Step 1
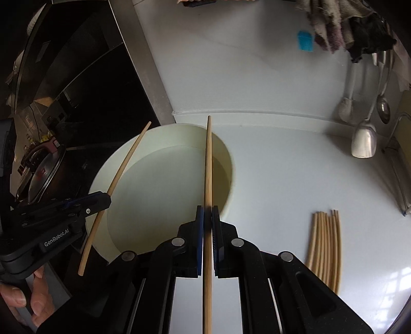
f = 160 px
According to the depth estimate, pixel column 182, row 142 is 13.7 in from the camera.
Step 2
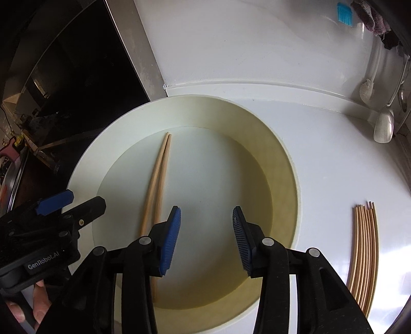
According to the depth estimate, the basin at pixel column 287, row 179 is 5.2 in from the camera.
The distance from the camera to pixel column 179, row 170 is 8.3 in.
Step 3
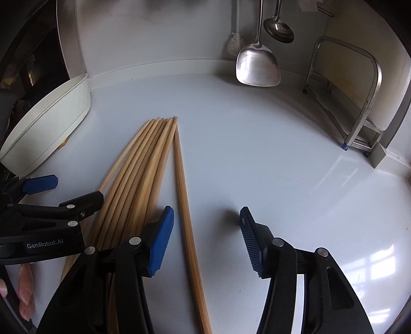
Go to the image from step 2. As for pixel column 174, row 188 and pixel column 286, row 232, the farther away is pixel column 174, row 188.
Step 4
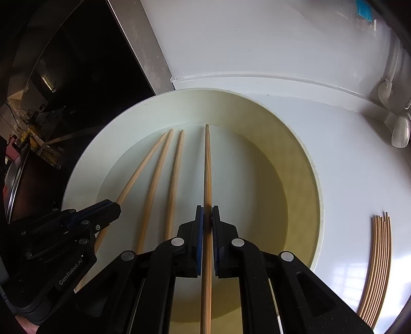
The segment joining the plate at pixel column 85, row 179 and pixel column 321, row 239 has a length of 11.0 in.
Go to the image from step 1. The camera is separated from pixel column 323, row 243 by 7.3 in.
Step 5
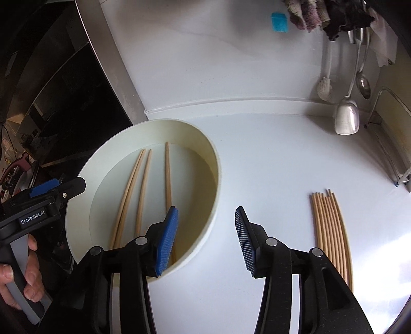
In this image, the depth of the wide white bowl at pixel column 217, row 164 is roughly 7.5 in.
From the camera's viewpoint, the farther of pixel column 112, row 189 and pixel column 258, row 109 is pixel column 258, row 109.
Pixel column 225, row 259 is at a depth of 7.7 in.
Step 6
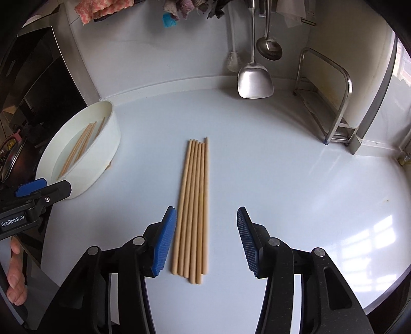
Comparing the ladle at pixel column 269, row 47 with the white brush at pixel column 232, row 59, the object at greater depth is the white brush.
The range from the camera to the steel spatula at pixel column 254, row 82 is 12.9 in.
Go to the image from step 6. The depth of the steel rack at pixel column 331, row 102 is 9.6 in.
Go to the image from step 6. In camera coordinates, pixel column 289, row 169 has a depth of 9.7 in.
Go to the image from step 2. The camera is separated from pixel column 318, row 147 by 8.7 in.
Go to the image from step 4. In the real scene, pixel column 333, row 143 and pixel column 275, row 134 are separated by 5.8 in, point to point.
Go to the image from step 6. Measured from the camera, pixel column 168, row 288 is 6.6 in away.
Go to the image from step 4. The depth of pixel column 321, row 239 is 3.1 in.
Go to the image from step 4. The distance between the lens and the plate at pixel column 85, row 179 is 7.3 in.
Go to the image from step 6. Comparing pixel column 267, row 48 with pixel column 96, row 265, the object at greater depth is pixel column 267, row 48.
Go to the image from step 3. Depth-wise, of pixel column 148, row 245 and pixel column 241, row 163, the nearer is pixel column 148, row 245.
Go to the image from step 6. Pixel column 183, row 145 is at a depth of 12.0 in.
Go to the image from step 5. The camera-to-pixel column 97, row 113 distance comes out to 11.9 in.
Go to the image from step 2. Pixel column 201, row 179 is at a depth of 7.8 in.
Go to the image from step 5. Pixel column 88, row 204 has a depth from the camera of 10.2 in.
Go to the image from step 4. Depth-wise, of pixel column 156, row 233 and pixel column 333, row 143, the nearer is pixel column 156, row 233.
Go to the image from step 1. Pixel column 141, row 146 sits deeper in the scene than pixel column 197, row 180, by 2.4 in.
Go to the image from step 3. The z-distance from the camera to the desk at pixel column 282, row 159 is 6.5 in.
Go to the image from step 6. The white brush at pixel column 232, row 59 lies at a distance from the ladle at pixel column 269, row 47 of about 4.5 in.
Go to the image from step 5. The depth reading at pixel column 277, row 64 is 10.2 in.
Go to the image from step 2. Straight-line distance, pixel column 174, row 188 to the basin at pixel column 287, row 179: 5.2 in.
